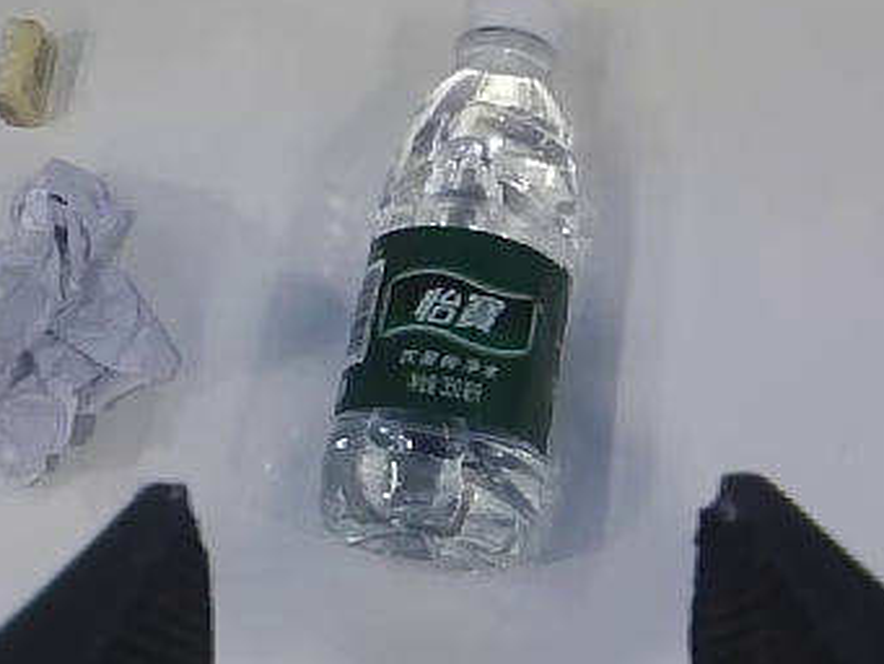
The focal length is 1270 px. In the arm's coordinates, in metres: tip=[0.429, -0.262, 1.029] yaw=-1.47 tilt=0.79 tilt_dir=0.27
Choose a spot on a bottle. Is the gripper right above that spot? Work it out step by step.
Bottle: at (462, 312)
Spot straight below the gripper: (578, 646)
Error right in the image ≈ -0.025 m
Error up in the image ≈ 0.083 m
Image right, in the arm's axes = (cos(yaw), sin(yaw)) = (cos(-1.47), sin(-1.47)) = (0.101, -0.995)
Image up, in the arm's axes = (-sin(yaw), cos(yaw)) = (0.995, 0.101)
Move = error right * image right + error up * image up = -0.025 * (0.101, -0.995) + 0.083 * (0.995, 0.101) = (0.080, 0.033) m
Target = tip + move = (0.429, -0.262) + (0.080, 0.033) = (0.509, -0.229) m
Length of the move = sqrt(0.080^2 + 0.033^2) = 0.087 m
Lined up (within 0.02 m)? 0.087 >= 0.02, so no
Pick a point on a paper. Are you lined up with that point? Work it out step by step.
Paper: at (37, 328)
Spot straight below the gripper: (578, 646)
Error right in the image ≈ -0.151 m
Error up in the image ≈ 0.090 m
Image right, in the arm's axes = (cos(yaw), sin(yaw)) = (cos(-1.47), sin(-1.47)) = (0.101, -0.995)
Image up, in the arm's axes = (-sin(yaw), cos(yaw)) = (0.995, 0.101)
Move = error right * image right + error up * image up = -0.151 * (0.101, -0.995) + 0.090 * (0.995, 0.101) = (0.074, 0.159) m
Target = tip + move = (0.429, -0.262) + (0.074, 0.159) = (0.503, -0.103) m
Length of the move = sqrt(0.074^2 + 0.159^2) = 0.175 m
Lined up (within 0.02 m)? 0.175 >= 0.02, so no
